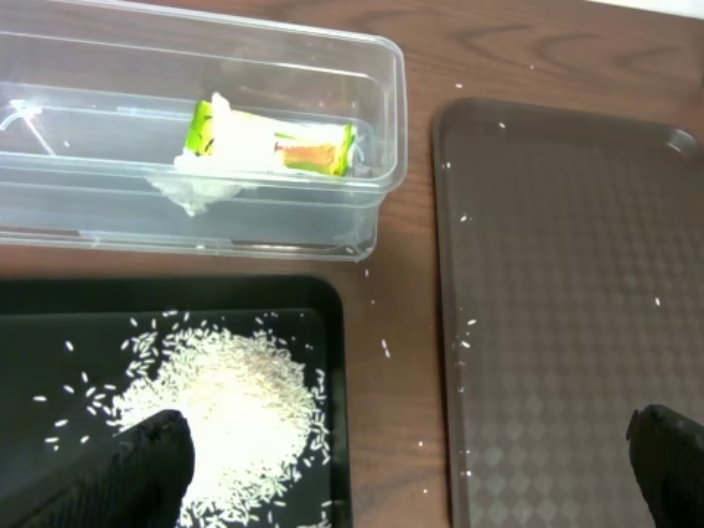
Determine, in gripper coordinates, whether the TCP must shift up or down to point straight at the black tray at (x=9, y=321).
Down.

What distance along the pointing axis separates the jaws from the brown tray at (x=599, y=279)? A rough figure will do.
0.30 m.

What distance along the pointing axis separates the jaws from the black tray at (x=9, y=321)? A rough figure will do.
0.19 m.

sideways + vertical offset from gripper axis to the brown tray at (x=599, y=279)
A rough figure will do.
0.17 m right; 0.12 m down.

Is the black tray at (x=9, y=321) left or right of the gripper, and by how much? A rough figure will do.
0.26 m left.

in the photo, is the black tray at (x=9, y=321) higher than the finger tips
Yes.

